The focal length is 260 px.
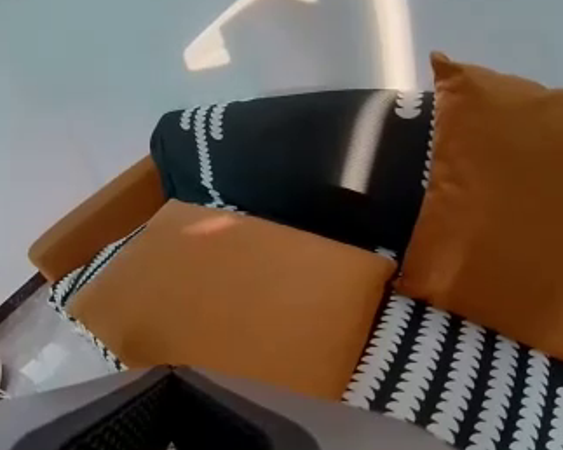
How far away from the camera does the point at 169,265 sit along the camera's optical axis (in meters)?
0.419

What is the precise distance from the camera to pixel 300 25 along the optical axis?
503 millimetres

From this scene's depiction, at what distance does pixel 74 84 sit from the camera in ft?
3.094

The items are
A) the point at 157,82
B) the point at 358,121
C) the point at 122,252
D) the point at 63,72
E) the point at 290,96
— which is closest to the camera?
the point at 122,252

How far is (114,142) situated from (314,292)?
117.7 cm

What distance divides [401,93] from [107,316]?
26.30 inches

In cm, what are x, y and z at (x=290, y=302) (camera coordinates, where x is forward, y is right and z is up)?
(39.1, 1.6, -11.2)

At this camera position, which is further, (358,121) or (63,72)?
(63,72)

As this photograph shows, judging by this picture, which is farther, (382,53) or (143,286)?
(382,53)

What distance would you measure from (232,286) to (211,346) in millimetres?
96

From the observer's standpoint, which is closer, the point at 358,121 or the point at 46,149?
the point at 358,121

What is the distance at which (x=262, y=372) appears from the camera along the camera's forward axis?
32.3cm

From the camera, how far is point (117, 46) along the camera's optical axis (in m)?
0.709

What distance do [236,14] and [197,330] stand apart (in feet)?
2.188

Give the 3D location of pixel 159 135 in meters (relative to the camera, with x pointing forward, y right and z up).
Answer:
(0.824, -0.404, 0.322)

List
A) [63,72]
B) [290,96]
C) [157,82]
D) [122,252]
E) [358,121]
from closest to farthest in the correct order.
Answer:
[122,252] < [358,121] < [290,96] < [157,82] < [63,72]

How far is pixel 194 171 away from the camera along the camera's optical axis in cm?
80.2

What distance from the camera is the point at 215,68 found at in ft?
2.133

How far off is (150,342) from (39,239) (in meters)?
0.597

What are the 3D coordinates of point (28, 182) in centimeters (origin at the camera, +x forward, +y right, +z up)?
(97.8, -132.6, 25.9)

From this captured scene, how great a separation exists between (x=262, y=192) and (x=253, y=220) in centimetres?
22.9

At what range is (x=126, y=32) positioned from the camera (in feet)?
2.159

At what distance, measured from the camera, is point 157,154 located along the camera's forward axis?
32.95 inches
